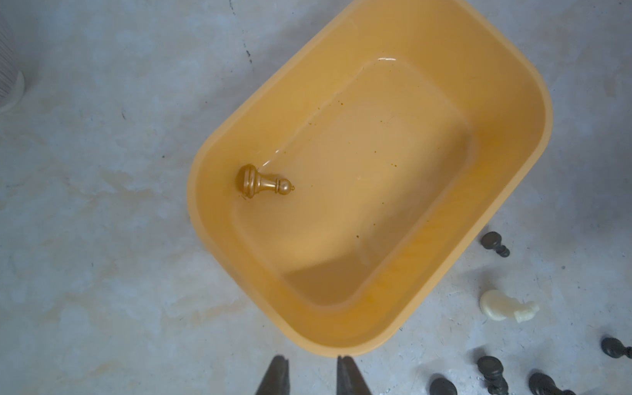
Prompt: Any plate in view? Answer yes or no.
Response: no

Prompt: Where in the image do you see the yellow storage box, and how far from the camera (in centimeters)?
Response: (507, 94), 21.1 cm

